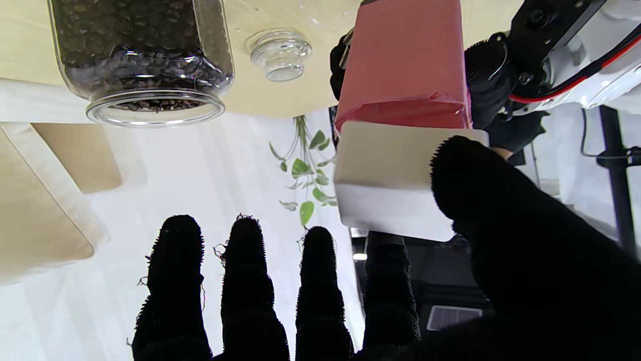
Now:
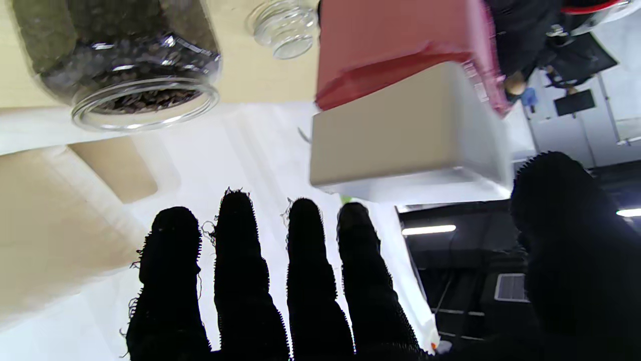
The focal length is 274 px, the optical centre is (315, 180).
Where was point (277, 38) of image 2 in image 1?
[271, 62]
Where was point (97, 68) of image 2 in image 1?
[127, 71]
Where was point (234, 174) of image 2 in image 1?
[201, 179]
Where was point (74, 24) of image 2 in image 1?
[118, 31]
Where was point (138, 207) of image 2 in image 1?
[99, 199]
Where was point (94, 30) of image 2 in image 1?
[135, 39]
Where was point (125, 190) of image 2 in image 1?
[87, 179]
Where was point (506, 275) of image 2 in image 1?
[438, 306]
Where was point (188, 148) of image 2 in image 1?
[159, 145]
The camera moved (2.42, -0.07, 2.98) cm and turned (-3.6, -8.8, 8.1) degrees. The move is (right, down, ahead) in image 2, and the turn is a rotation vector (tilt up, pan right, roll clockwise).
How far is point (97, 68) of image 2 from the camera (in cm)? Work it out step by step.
Match in image 1: (127, 71)
Lens distortion: small
Without the rotation = (127, 71) rotated by (3.6, 8.8, -8.1) degrees = (167, 85)
Parallax in x = 167 - 97 = 70 px
Pixels from centre = 167 - 315 = -148 px
Depth = (focal length * move right - pixels from centre * move ahead) / parallax = (274 * 2.42 - (-148) * 2.98) / 70 = (663.08 - (-441.04)) / 70 = 1104.12 / 70 = 15.8 cm
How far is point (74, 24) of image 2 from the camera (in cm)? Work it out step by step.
Match in image 1: (118, 31)
Lens distortion: small
Without the rotation = (118, 31) rotated by (3.6, 8.8, -8.1) degrees = (153, 49)
Parallax in x = 153 - 74 = 79 px
Pixels from centre = 153 - 315 = -162 px
Depth = (focal length * move right - pixels from centre * move ahead) / parallax = (274 * 2.42 - (-162) * 2.98) / 79 = (663.08 - (-482.76)) / 79 = 1145.84 / 79 = 14.5 cm
